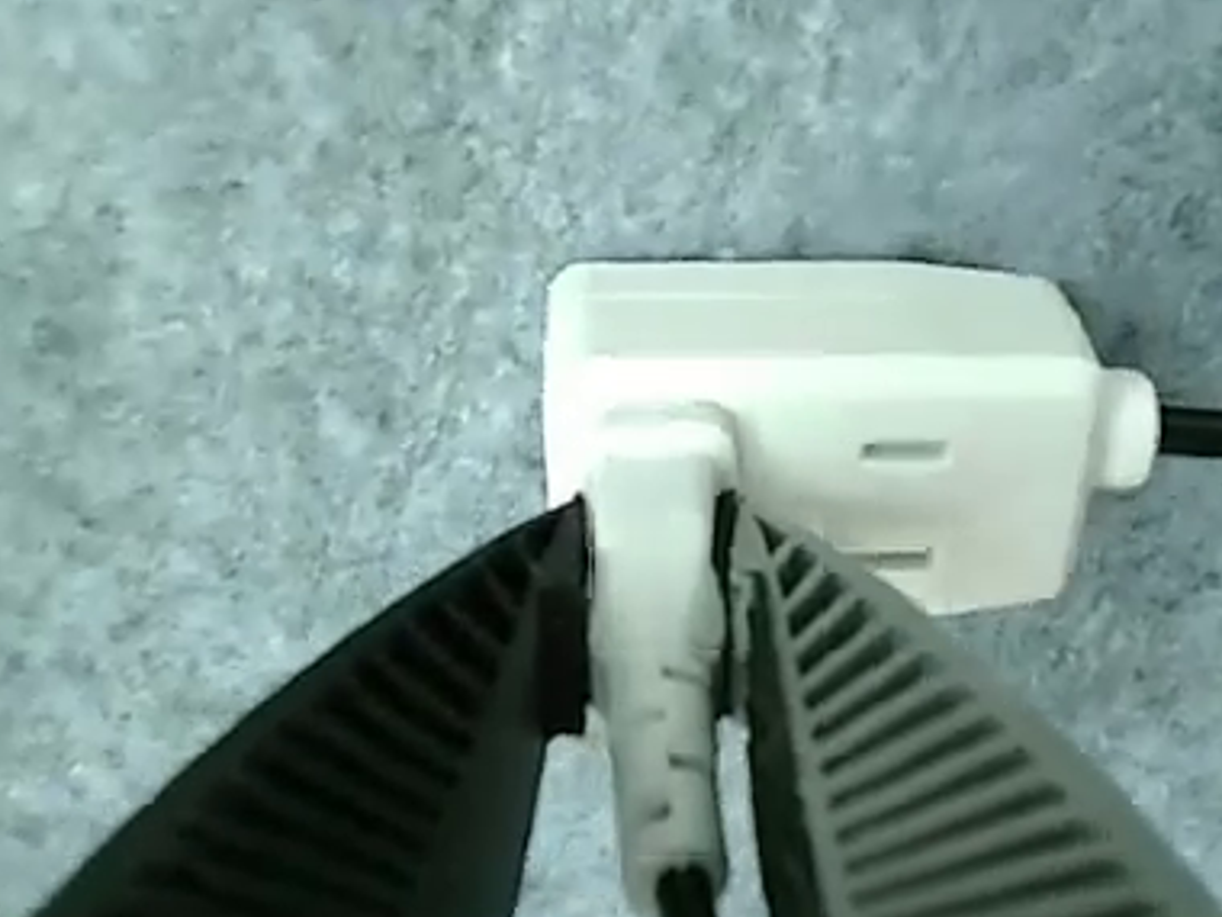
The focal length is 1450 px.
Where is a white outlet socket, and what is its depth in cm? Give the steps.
Location: (898, 423)
Edges: (545, 409), (1154, 456)
Apparent size = √((1154 - 545)² + (456 - 409)²) = 611 px
Actual size ≈ 5.3 cm
Distance = focal length · actual size / apparent size = 1450 · 5.3 / 611 = 12.6 cm
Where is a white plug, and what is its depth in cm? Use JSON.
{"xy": [667, 651], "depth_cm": 11.3}
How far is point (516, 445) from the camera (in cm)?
11.7
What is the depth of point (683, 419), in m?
0.120
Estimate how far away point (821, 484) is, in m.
0.125
